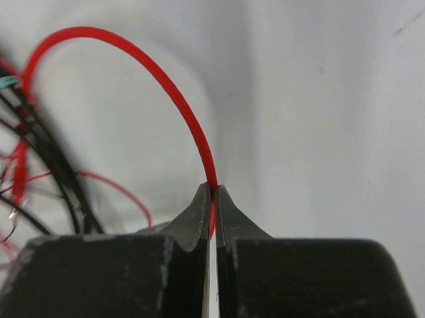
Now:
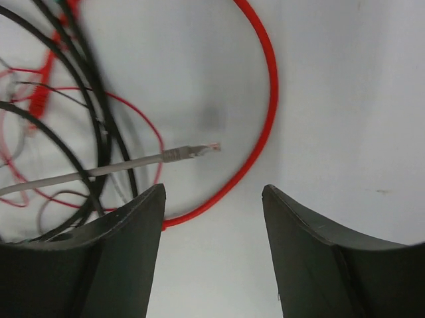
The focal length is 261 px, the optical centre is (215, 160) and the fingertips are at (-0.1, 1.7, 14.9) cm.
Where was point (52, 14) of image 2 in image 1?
[11, 105]
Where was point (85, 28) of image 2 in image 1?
[47, 112]
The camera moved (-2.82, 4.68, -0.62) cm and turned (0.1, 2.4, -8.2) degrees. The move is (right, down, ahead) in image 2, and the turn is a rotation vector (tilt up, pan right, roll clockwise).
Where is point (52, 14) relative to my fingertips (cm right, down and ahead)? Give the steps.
In image 1: (11, 105)
Lens distortion: small
Without the rotation = (11, 105) rotated by (-0.1, -2.4, 8.2) degrees = (3, 73)
Shift in y = 73 - 14 = 59 px
Pixels from centre = 73 - 160 = -87 px
Depth = (focal length · move down - pixels from centre · move ahead) / shift = (261 · 4.68 - (-87) · (-0.62)) / 59 = (1221.48 - 53.94) / 59 = 1167.54 / 59 = 19.8 cm
Right of the camera ≈ -12.6 cm
Down from the camera ≈ -11.3 cm
Offset = (right, down, depth) - fingertips = (-12.6, -11.3, 19.8) - (-0.1, 1.7, 14.9) = (-12.5, -13.0, 4.9) cm
Between the fingers? no
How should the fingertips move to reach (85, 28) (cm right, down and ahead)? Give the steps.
In image 1: (47, 112)
Lens distortion: small
Without the rotation = (47, 112) rotated by (-0.1, -2.4, 8.2) degrees = (40, 86)
Shift in y = 86 - 28 = 58 px
Pixels from centre = 86 - 160 = -74 px
Depth = (focal length · move down - pixels from centre · move ahead) / shift = (261 · 4.68 - (-74) · (-0.62)) / 58 = (1221.48 - 45.88) / 58 = 1175.6 / 58 = 20.3 cm
Right of the camera ≈ -10.3 cm
Down from the camera ≈ -10.5 cm
Offset = (right, down, depth) - fingertips = (-10.3, -10.5, 20.3) - (-0.1, 1.7, 14.9) = (-10.2, -12.2, 5.4) cm
Between the fingers? no
